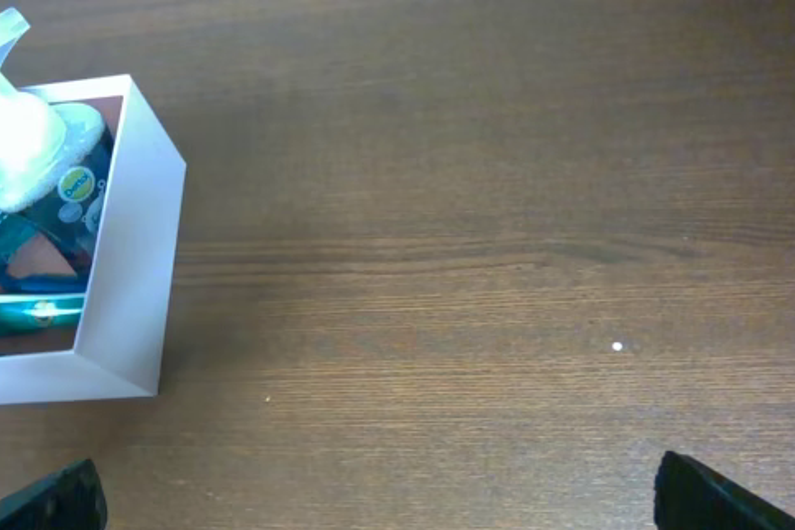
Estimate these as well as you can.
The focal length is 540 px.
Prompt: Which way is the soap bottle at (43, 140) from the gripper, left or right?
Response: Left.

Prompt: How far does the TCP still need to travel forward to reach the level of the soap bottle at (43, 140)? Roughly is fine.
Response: About 0.23 metres.

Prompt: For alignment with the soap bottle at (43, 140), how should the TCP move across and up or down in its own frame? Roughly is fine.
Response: Left 0.18 metres / up 0.03 metres.

